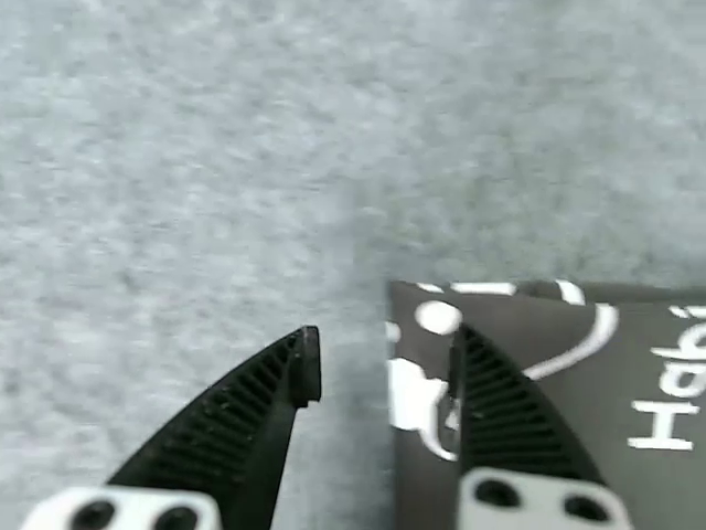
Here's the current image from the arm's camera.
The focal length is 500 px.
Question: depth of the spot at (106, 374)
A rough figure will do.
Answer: 17 centimeters

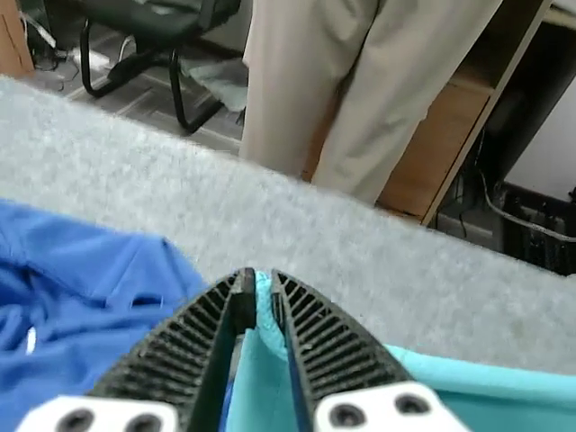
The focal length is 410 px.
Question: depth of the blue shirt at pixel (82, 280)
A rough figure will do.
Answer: 27 centimeters

